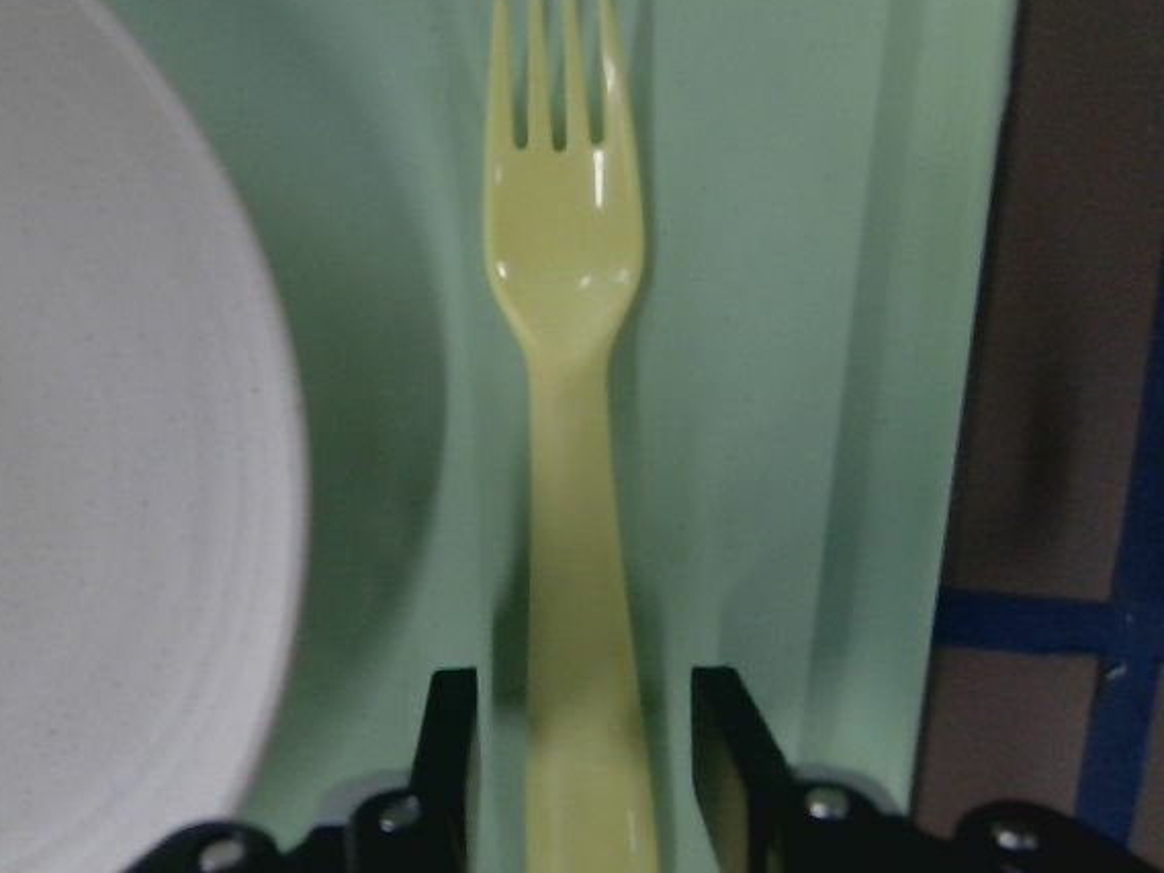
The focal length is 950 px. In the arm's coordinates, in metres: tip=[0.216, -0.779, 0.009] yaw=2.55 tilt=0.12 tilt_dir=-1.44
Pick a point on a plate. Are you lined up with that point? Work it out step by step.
Plate: pixel (60, 503)
Going straight down, the gripper lands at: (584, 727)
Error right in the picture ~ -0.090 m
Error up in the picture ~ 0.039 m
Picture right, in the arm's axes = (cos(yaw), sin(yaw)) = (cos(2.55), sin(2.55)) = (-0.830, 0.558)
Picture up, in the arm's axes = (-sin(yaw), cos(yaw)) = (-0.558, -0.830)
Move = error right * picture right + error up * picture up = -0.090 * (-0.830, 0.558) + 0.039 * (-0.558, -0.830) = (0.053, -0.083) m
Target = tip + move = (0.216, -0.779) + (0.053, -0.083) = (0.269, -0.862) m
Length of the move = sqrt(0.053**2 + (-0.083)**2) = 0.098 m
Lined up (within 0.02 m)? 0.098 >= 0.02, so no
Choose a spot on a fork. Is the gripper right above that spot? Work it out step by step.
Fork: pixel (565, 301)
Going straight down, the gripper lands at: (584, 727)
Error right in the picture ~ -0.001 m
Error up in the picture ~ 0.072 m
Picture right, in the arm's axes = (cos(yaw), sin(yaw)) = (cos(2.55), sin(2.55)) = (-0.830, 0.558)
Picture up, in the arm's axes = (-sin(yaw), cos(yaw)) = (-0.558, -0.830)
Move = error right * picture right + error up * picture up = -0.001 * (-0.830, 0.558) + 0.072 * (-0.558, -0.830) = (-0.039, -0.060) m
Target = tip + move = (0.216, -0.779) + (-0.039, -0.060) = (0.177, -0.839) m
Length of the move = sqrt((-0.039)**2 + (-0.060)**2) = 0.072 m
Lined up (within 0.02 m)? 0.072 >= 0.02, so no
